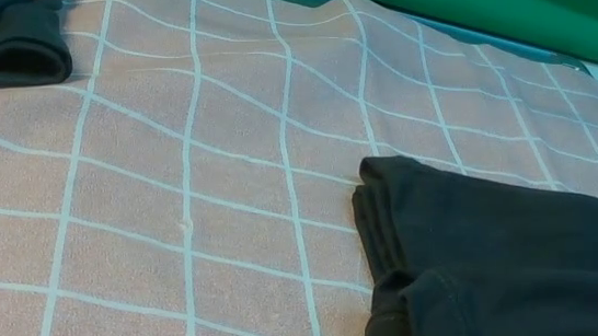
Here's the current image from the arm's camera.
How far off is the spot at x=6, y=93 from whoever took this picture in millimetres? It's roughly 406 millimeters from the lens.
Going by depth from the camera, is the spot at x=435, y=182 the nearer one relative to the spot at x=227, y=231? no
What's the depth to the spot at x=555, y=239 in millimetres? About 443 millimeters from the camera.
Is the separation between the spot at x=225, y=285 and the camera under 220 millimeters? no
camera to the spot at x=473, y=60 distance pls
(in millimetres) The spot at x=473, y=60 sits about 617 millimeters away.
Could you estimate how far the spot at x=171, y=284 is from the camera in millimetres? Its depth is about 345 millimeters.
